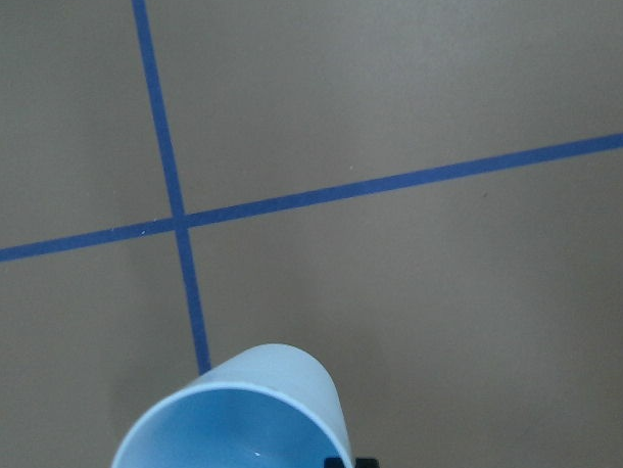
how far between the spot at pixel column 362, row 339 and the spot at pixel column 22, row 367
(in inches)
9.9
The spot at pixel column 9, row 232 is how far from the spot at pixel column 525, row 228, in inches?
14.7
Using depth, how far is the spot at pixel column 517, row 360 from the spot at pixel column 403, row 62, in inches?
8.5
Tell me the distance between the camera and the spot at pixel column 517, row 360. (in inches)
12.5
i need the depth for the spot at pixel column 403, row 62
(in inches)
12.9
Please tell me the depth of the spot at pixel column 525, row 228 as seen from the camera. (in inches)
12.5
